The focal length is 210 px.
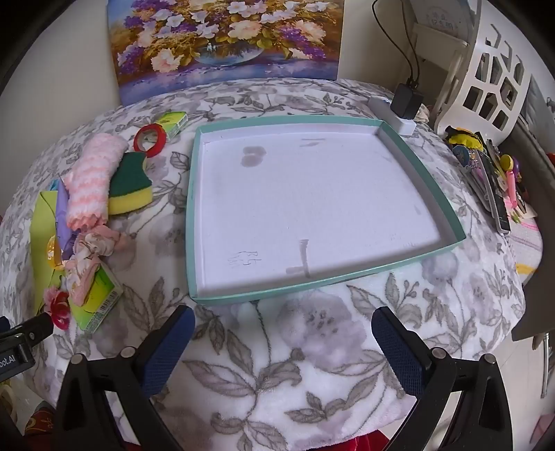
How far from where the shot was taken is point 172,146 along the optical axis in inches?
10.61

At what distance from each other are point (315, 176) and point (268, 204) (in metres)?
0.072

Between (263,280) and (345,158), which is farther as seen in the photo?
(345,158)

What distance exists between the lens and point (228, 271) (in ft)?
0.601

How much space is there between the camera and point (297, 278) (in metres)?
0.184

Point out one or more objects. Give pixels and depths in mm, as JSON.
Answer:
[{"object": "sponge", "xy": [130, 187], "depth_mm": 180}, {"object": "blanket", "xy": [312, 347], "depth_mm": 156}, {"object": "tray", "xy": [194, 222], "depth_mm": 178}]

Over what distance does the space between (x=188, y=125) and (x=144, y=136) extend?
79 mm

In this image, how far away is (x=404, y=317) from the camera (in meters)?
0.169

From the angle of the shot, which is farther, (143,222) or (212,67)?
(212,67)

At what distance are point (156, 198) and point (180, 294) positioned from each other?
0.126 m

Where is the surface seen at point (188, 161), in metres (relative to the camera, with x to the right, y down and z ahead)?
(-0.124, -0.112, 0.253)

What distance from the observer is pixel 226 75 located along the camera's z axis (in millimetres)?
398

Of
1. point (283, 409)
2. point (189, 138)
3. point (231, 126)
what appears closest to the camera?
point (283, 409)

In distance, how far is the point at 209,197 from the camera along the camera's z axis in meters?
0.221

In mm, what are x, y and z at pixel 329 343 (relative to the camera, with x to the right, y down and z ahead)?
(39, 81, 158)

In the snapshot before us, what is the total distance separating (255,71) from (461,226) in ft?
1.789

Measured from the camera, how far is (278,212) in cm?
21.5

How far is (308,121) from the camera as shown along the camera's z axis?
27.3 centimetres
